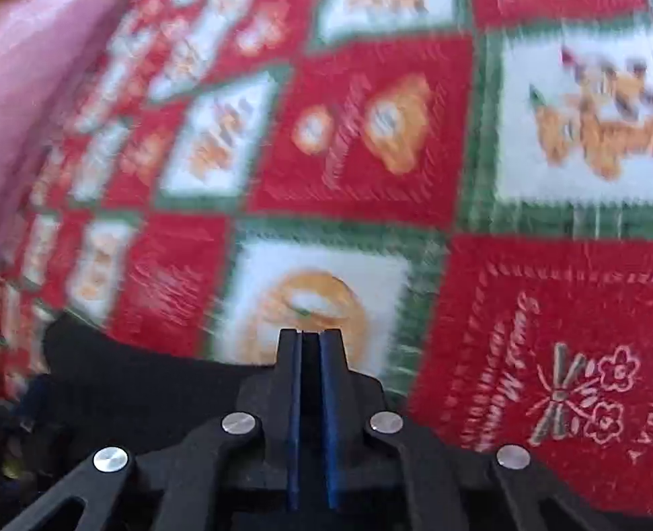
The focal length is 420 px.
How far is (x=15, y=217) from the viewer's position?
515mm

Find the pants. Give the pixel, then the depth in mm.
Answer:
(139, 363), 174 mm

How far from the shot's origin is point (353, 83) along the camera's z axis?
17.7 centimetres

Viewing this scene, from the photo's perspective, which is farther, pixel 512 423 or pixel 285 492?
pixel 512 423

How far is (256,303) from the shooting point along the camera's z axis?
167 mm

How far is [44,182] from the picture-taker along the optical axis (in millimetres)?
466

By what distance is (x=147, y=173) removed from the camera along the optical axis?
10.47 inches

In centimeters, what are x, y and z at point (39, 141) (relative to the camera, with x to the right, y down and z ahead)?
(-45.5, -18.9, 51.9)

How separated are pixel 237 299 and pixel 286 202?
0.152 ft

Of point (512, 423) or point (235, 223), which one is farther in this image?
point (235, 223)

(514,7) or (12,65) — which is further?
(12,65)

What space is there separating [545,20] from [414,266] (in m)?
0.12

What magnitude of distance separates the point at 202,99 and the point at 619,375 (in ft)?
0.90

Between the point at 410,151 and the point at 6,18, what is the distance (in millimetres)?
875

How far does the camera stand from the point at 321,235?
0.16 metres

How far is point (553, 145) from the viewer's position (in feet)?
0.40

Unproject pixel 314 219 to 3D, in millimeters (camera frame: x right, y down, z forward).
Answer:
(-5, -18, 165)

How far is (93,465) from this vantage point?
60 millimetres
